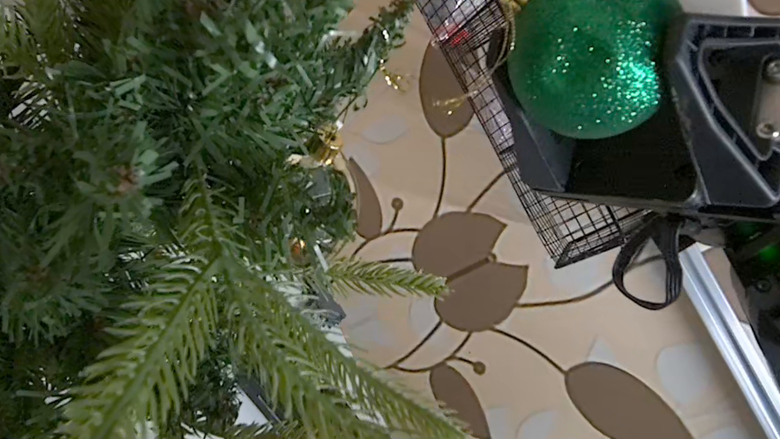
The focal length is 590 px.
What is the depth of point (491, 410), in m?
0.79
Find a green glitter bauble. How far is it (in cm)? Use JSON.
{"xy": [595, 17], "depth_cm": 20.5}
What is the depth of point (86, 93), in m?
0.17
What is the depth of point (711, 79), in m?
0.22
